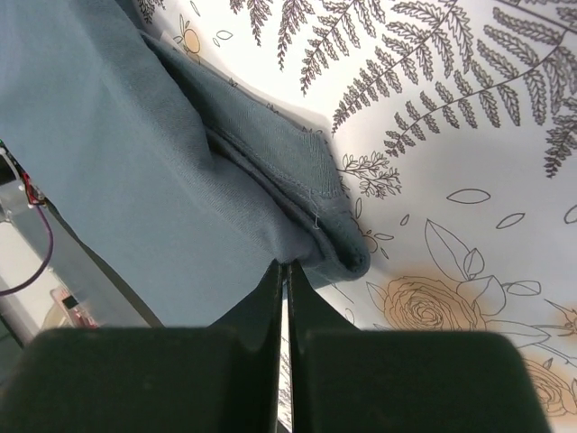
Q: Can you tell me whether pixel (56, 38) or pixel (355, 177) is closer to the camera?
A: Pixel (355, 177) is the nearer one.
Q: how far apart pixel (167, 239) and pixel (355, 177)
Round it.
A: 5 in or so.
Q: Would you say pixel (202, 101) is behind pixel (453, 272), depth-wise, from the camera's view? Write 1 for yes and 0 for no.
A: 1
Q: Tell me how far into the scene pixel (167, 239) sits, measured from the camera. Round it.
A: Its depth is about 8 in.
